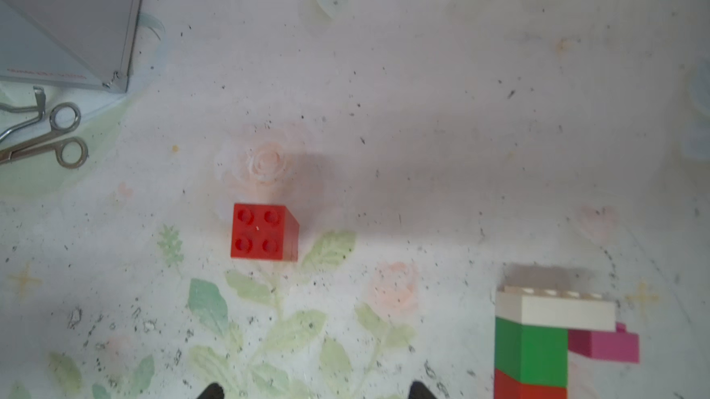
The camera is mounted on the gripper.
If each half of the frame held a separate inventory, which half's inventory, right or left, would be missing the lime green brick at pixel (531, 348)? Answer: Left
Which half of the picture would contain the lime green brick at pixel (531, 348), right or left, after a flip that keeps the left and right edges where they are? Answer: Right
